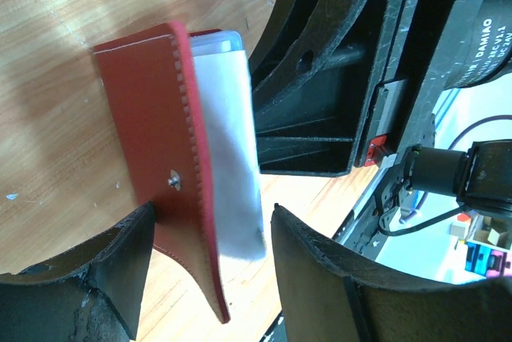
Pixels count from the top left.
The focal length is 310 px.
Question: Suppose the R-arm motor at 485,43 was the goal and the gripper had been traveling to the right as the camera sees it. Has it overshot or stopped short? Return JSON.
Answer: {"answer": "stopped short"}

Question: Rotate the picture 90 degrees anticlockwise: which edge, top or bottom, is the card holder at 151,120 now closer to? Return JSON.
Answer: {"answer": "bottom"}

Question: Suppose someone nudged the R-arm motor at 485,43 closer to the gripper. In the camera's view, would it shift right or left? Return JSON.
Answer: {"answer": "left"}

